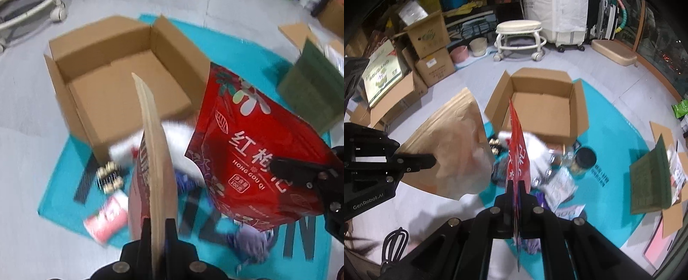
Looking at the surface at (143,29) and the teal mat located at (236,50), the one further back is the teal mat located at (236,50).
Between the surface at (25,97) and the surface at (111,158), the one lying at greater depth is the surface at (25,97).
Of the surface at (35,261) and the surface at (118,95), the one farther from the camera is the surface at (118,95).
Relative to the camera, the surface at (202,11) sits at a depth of 628 mm.
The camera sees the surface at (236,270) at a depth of 341 mm.
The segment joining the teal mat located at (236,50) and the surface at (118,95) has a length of 358 mm.
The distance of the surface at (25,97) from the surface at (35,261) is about 363 mm.
